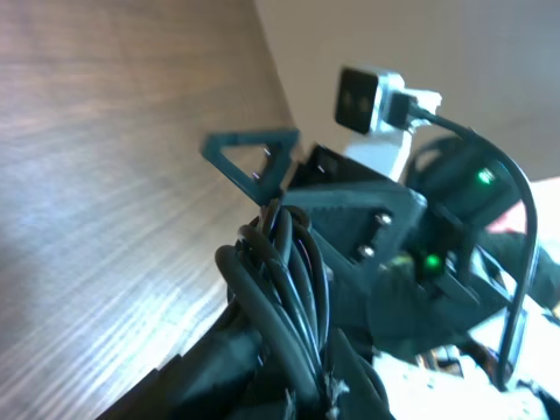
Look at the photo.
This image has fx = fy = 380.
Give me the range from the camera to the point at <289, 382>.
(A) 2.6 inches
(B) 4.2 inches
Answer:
A
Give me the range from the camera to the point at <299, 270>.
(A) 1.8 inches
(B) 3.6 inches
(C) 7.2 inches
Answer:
B
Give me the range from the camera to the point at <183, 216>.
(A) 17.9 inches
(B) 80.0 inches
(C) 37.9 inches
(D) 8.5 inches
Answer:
A
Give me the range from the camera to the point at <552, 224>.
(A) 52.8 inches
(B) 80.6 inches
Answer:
B
